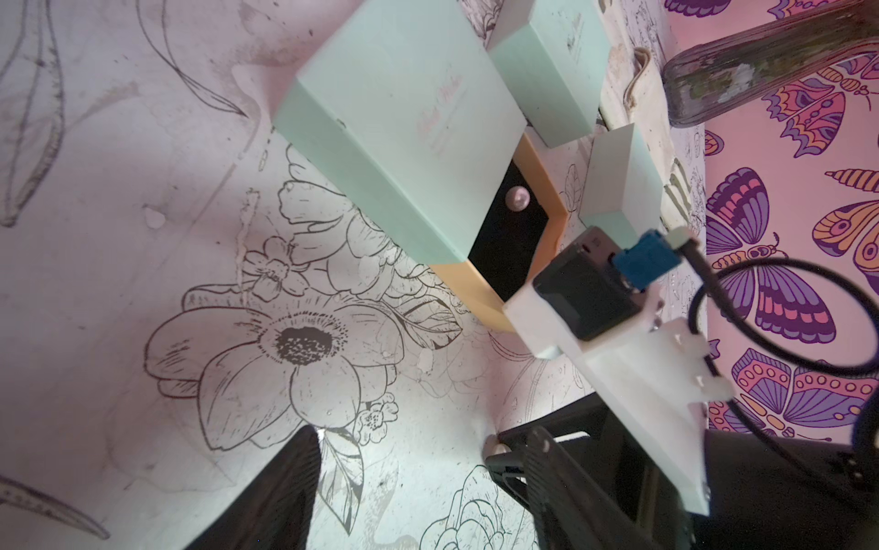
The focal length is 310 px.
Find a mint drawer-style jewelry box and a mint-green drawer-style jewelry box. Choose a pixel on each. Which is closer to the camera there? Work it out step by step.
Mint drawer-style jewelry box: pixel (550, 44), depth ≈ 19.6 cm
Mint-green drawer-style jewelry box: pixel (398, 111), depth ≈ 12.1 cm
Depths: 12.1 < 19.6
Closer: mint-green drawer-style jewelry box
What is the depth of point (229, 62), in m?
0.12
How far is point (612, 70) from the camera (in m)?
0.33
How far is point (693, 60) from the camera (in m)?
0.43
